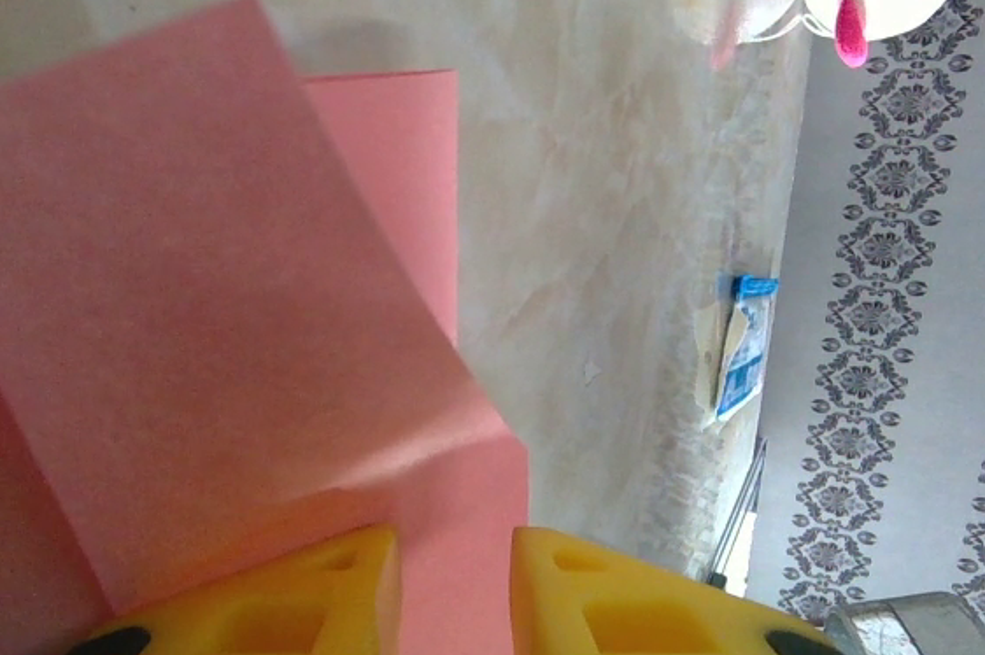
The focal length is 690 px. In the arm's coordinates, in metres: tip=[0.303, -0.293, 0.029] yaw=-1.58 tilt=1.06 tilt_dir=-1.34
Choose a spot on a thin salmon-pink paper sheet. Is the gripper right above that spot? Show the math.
Thin salmon-pink paper sheet: pixel (226, 377)
Spot straight below the gripper: (421, 548)
Offset right in the picture: about -0.025 m
Offset up in the picture: about 0.032 m
Picture right, in the arm's axes = (cos(yaw), sin(yaw)) = (cos(-1.58), sin(-1.58)) = (-0.009, -1.000)
Picture up, in the arm's axes = (-sin(yaw), cos(yaw)) = (1.000, -0.009)
Move = offset right * picture right + offset up * picture up = -0.025 * (-0.009, -1.000) + 0.032 * (1.000, -0.009) = (0.032, 0.025) m
Target = tip + move = (0.303, -0.293) + (0.032, 0.025) = (0.335, -0.268) m
Length of the move = sqrt(0.032^2 + 0.025^2) = 0.041 m
Lined up (within 0.02 m)? 0.041 >= 0.02, so no
